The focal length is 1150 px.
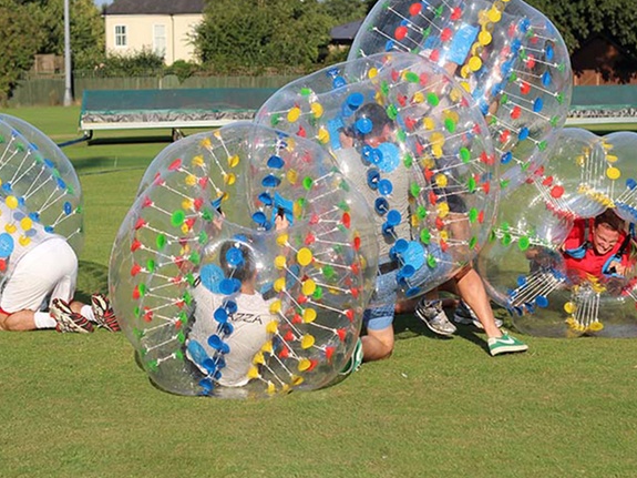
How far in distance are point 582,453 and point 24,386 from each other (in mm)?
2875

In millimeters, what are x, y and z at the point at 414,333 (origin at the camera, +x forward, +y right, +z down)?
(7156, 601, 587)

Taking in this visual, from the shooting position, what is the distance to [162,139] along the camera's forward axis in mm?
26351

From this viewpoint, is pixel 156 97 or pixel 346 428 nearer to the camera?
pixel 346 428

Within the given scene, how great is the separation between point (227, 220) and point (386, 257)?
0.86m

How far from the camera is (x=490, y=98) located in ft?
21.4

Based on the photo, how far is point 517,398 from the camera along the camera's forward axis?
221 inches

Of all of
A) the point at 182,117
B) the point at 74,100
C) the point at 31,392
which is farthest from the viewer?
the point at 74,100

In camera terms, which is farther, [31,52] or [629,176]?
[31,52]

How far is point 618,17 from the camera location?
4313 centimetres

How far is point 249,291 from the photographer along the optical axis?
5338mm

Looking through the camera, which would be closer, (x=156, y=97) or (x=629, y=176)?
(x=629, y=176)

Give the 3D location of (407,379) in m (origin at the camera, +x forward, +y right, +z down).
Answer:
(6.01, 0.46, 0.74)

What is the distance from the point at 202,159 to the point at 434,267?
53.2 inches

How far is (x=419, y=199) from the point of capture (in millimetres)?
5849

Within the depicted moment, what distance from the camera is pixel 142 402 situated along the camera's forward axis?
18.6 ft

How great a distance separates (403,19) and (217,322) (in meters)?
2.45

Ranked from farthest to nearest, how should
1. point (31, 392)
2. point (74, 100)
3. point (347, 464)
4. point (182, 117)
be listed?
point (74, 100), point (182, 117), point (31, 392), point (347, 464)

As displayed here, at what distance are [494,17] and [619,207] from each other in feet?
4.37

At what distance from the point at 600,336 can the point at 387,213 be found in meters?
1.89

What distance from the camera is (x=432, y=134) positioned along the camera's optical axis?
5864mm

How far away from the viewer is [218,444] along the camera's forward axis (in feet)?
16.3

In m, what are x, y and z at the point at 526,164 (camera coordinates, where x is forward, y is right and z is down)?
(6.59, 1.20, -0.43)
